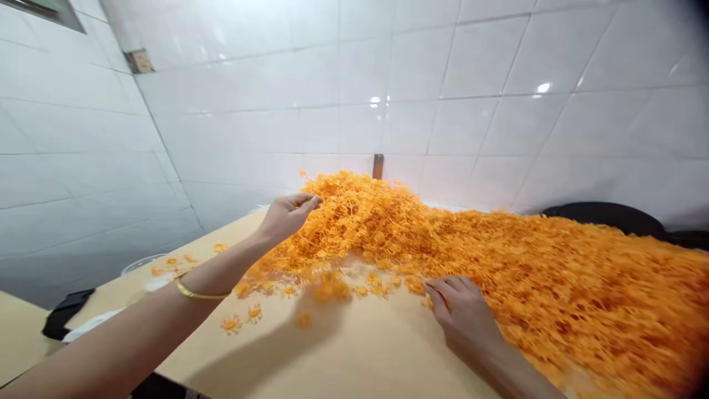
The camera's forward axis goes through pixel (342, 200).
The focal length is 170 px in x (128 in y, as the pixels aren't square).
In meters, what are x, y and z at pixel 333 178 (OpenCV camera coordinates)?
(-0.026, -0.083, 0.487)

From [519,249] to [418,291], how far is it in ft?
0.756

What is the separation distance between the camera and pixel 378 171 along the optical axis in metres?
0.623

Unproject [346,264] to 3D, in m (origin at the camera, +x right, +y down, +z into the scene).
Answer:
(0.009, 0.199, 0.407)

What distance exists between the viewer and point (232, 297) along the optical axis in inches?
12.55

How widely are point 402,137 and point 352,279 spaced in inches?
22.42

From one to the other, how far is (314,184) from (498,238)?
0.502 m

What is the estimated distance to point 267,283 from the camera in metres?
0.346

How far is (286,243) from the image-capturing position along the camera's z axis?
0.369 meters

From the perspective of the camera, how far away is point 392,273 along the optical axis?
14.80 inches

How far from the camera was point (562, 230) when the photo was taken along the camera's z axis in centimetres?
38.5

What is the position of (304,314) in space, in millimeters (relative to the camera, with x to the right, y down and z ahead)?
(-64, 253, 289)

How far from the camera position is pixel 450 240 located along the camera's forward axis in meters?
0.449

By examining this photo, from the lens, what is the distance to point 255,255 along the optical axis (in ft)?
0.694

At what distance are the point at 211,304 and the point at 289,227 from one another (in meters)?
0.134

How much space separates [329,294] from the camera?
304 mm

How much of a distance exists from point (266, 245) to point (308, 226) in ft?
0.753

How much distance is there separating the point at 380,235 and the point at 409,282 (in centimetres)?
13.3
